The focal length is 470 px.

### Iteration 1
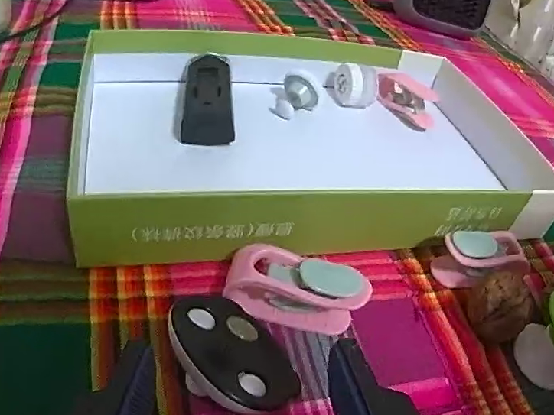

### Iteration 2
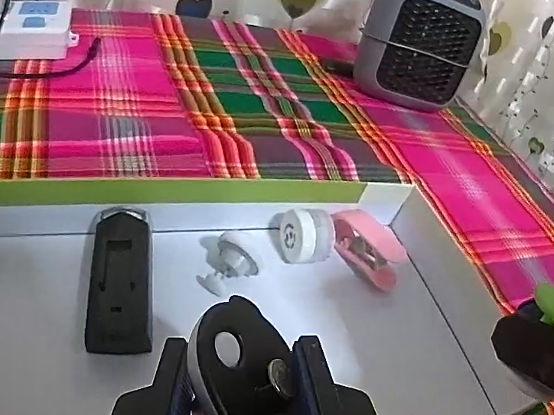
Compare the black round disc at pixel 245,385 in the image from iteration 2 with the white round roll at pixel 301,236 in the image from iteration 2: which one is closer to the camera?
black round disc

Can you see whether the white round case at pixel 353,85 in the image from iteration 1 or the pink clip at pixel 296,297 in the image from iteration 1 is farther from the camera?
white round case

